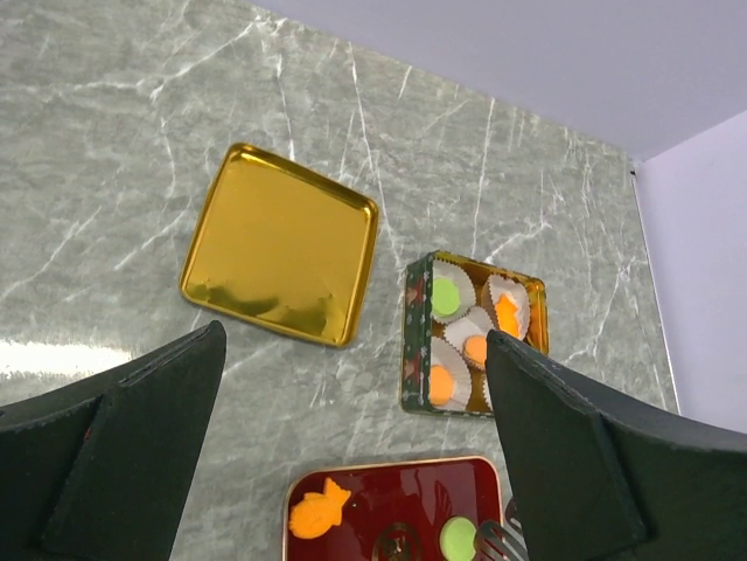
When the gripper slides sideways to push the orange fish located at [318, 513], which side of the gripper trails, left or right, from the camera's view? Right.
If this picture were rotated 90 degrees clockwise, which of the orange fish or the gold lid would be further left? The orange fish.
